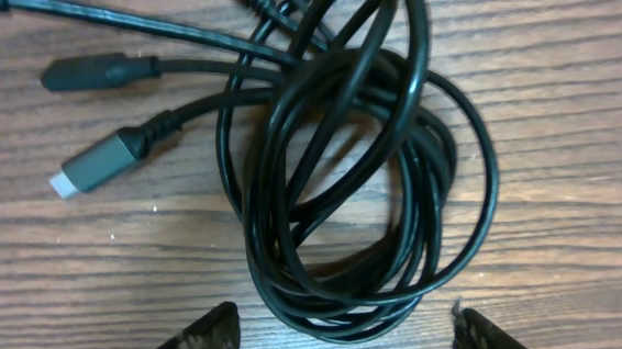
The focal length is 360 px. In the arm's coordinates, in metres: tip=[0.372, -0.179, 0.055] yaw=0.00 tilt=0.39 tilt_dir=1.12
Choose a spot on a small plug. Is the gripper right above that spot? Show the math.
Small plug: at (99, 71)
Where the gripper would land: (330, 275)
Offset right in the image ≈ -0.071 m
Offset up in the image ≈ 0.069 m
Image right, in the arm's axes = (cos(yaw), sin(yaw)) = (cos(0.00), sin(0.00)) = (1.000, 0.000)
Image up, in the arm's axes = (-sin(yaw), cos(yaw)) = (0.000, 1.000)
Move = offset right * image right + offset up * image up = -0.071 * (1.000, 0.000) + 0.069 * (0.000, 1.000) = (-0.071, 0.069) m
Target = tip + move = (0.372, -0.179) + (-0.071, 0.069) = (0.301, -0.110) m
Distance to move = sqrt((-0.071)^2 + 0.069^2) = 0.099 m
Lined up (within 0.02 m)? 0.099 >= 0.02, so no
